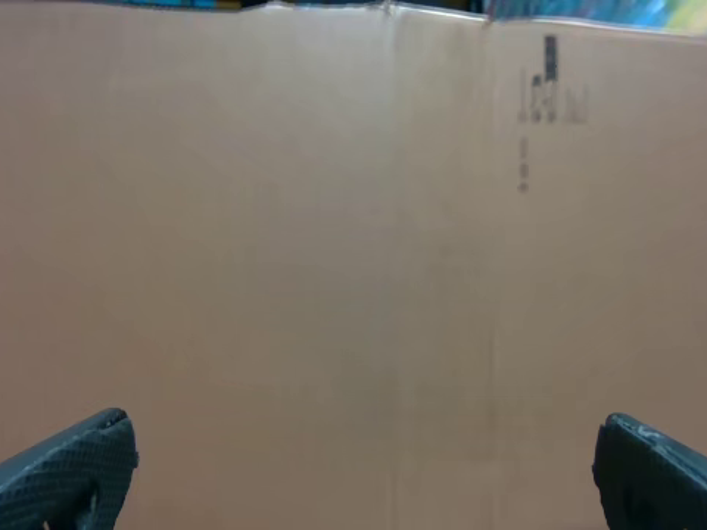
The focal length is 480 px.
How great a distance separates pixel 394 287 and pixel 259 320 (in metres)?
0.183

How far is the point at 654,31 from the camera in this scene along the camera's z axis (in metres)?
0.709

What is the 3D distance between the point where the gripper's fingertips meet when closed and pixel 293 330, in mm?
548

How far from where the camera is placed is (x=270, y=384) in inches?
24.87

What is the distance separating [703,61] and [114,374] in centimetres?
96.7

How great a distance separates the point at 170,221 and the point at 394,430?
40.6cm

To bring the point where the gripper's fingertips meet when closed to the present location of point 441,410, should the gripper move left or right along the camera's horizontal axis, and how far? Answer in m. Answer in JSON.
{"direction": "right", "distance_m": 0.121}

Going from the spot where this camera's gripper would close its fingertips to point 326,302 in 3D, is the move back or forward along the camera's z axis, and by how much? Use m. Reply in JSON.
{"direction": "forward", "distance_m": 0.544}

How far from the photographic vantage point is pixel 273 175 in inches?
24.69

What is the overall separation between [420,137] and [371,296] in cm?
22.8

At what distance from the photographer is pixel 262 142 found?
625mm

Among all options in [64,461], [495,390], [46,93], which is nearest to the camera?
[64,461]

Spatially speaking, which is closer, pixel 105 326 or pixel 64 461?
pixel 64 461

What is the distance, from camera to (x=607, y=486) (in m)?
0.090

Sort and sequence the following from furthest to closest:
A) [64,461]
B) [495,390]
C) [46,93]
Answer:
[495,390] > [46,93] > [64,461]

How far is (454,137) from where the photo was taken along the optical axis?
663mm

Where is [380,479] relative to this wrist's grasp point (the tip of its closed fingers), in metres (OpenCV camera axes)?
(0.036, 0.261, 0.560)

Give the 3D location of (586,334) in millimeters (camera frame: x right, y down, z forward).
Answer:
(347, 104, 700)

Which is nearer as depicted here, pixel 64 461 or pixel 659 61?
pixel 64 461

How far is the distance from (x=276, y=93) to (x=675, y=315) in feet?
2.228

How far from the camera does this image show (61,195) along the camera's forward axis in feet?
1.942

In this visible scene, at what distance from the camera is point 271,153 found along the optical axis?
62.6 cm

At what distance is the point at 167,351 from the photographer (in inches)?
24.10

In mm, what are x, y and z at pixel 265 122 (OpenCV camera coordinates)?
(-114, -185, 625)

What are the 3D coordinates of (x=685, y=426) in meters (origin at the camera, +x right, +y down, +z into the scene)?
(0.520, 0.253, 0.728)

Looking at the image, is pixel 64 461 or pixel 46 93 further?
pixel 46 93

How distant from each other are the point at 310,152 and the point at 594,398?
54.8 centimetres
